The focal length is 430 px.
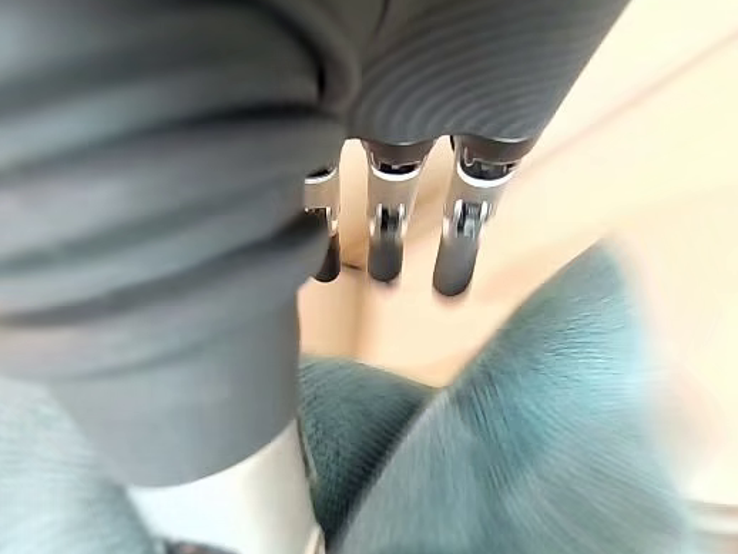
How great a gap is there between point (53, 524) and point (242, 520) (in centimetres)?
4.1

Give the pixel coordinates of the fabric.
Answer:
(519,439)

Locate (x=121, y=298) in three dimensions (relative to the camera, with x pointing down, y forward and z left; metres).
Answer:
(0.002, 0.048, 0.028)

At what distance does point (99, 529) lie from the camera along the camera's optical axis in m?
0.07

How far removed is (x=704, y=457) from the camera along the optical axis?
0.15m

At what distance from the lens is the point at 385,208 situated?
0.16 m

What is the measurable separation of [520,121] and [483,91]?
0.02 meters

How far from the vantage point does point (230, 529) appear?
6.1cm

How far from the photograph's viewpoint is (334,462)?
3.78 inches

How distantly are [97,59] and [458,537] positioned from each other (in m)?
0.10

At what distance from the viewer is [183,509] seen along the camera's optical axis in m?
0.06

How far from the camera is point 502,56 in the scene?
0.233ft

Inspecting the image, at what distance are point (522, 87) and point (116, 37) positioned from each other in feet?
0.21

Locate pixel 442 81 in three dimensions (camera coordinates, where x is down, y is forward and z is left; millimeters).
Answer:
(-33, 75, -12)

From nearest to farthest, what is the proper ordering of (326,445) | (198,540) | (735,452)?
(198,540) → (326,445) → (735,452)

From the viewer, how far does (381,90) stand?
7.4cm

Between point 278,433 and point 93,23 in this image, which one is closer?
point 93,23

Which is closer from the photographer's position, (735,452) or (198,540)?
(198,540)
